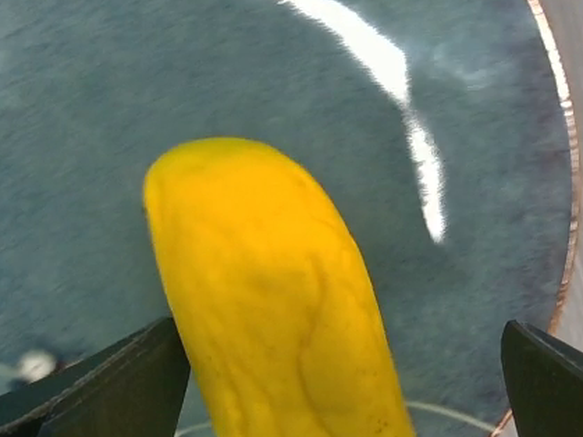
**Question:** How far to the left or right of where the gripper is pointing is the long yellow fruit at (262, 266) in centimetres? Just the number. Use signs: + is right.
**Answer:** -1.7

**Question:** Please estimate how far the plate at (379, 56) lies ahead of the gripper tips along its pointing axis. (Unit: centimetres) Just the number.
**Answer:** 5.7

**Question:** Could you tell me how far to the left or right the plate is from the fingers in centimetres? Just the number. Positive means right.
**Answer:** +1.0

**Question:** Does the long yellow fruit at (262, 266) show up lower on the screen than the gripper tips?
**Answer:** no

